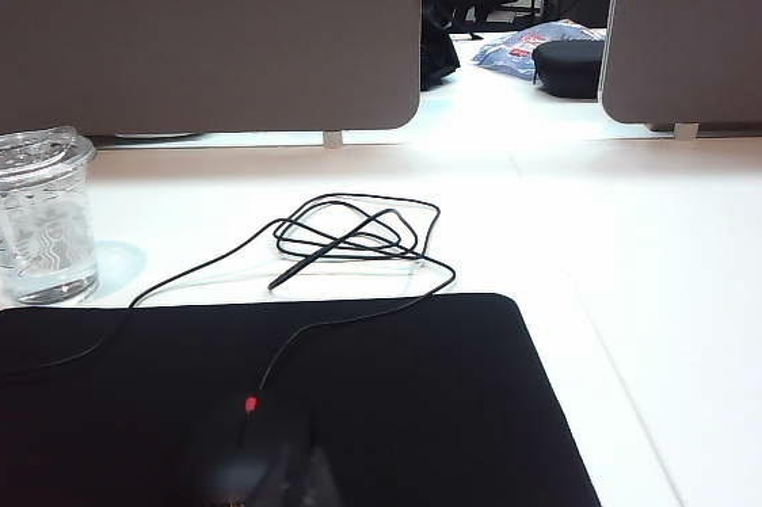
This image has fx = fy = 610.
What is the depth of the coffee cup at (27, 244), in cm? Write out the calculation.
Physical span: about 12.1 cm
Edges: (11, 135), (36, 304)
Apparent span = sqrt((36 - 11)^2 + (304 - 135)^2) = 171 px
Depth = focal length * physical span / apparent span = 610 * 12.1 / 171 = 43.2 cm
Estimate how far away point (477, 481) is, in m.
0.288
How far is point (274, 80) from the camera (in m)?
0.702
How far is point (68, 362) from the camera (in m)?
0.381
